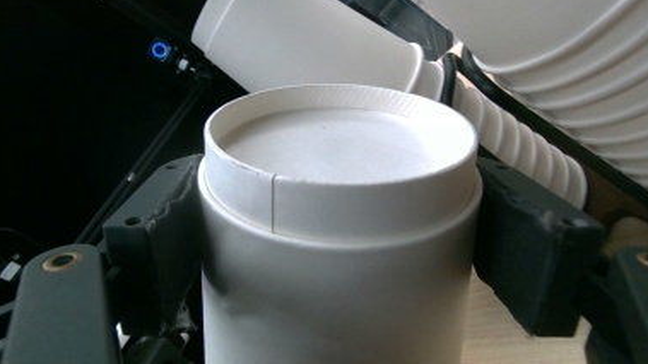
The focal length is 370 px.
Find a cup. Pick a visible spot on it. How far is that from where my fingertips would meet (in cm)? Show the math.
Where the fingertips would meet: at (331, 180), depth ≈ 11.2 cm
Cup: at (337, 236), depth ≈ 6.6 cm
Forward = object depth - fingertip depth = 6.6 - 11.2 = -4.6 cm
Right of the fingertips ≈ -0.3 cm
Down from the fingertips ≈ 0.7 cm
Distance = √(forward² + right² + down²) = √((-4.6)² + (-0.3)² + 0.7²) = 4.7 cm
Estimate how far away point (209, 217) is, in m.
0.076
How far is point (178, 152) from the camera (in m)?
1.377
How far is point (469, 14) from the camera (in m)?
0.150
